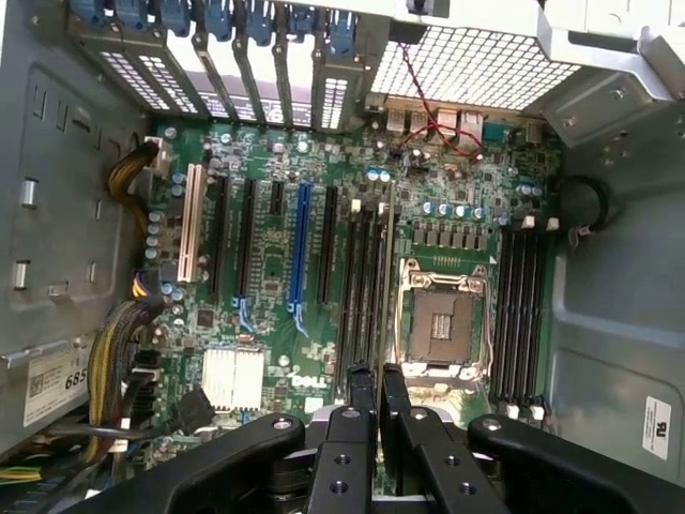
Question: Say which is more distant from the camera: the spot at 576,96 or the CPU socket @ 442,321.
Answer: Between the CPU socket @ 442,321 and the spot at 576,96, the one that lies farther from the camera is the CPU socket @ 442,321.

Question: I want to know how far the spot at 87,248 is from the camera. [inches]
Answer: Along the camera's viewing axis, the spot at 87,248 is 9.8 in out.

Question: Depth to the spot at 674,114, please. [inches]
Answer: The camera depth at the spot at 674,114 is 8.7 in.

